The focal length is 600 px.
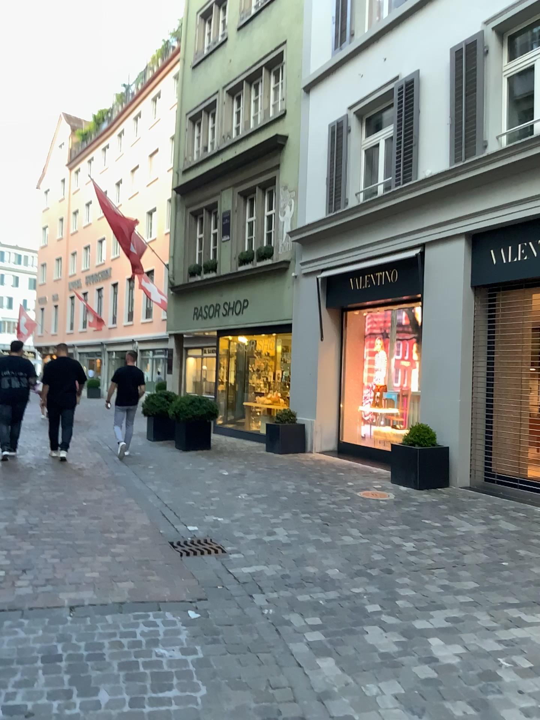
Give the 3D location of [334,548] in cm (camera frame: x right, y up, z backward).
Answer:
(50, -149, -455)

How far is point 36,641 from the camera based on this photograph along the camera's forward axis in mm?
2809

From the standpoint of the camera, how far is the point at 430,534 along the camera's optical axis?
494 centimetres

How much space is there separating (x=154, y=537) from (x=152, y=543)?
0.15m

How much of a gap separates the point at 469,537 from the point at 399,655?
225 cm

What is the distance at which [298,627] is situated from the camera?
316cm

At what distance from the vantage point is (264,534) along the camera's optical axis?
16.0ft

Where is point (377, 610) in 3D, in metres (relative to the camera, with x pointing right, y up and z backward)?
(0.62, -1.48, -3.42)

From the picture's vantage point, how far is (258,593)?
11.9 feet

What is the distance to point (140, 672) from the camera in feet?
8.50

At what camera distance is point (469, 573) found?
4.08 metres

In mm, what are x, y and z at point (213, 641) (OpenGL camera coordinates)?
(-272, -1425, -2947)

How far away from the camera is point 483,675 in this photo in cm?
272

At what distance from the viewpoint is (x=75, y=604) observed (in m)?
3.28
